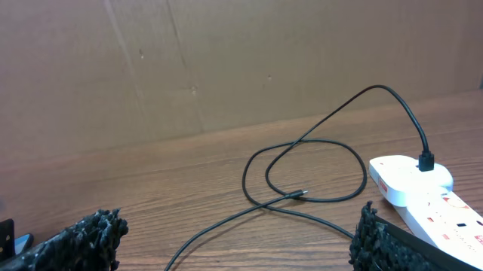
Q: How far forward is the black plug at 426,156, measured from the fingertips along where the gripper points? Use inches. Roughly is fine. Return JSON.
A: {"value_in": 7}
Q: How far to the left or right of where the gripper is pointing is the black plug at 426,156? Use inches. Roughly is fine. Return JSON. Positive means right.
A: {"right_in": 8}
